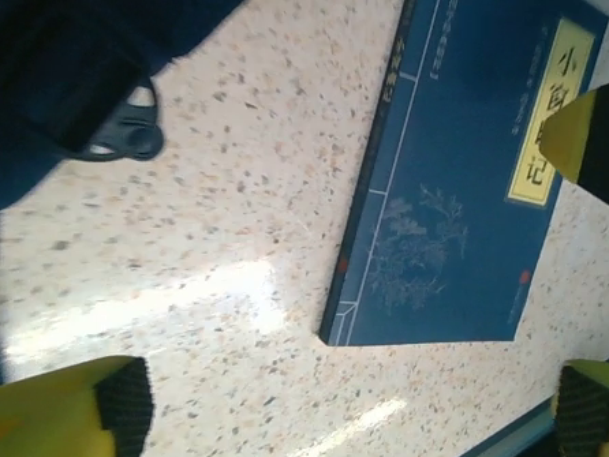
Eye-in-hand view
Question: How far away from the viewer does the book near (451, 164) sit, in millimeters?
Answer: 236

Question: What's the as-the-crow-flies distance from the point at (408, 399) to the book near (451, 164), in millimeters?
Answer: 126

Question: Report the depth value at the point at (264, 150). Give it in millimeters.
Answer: 199

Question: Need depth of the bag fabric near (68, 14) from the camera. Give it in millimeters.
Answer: 123

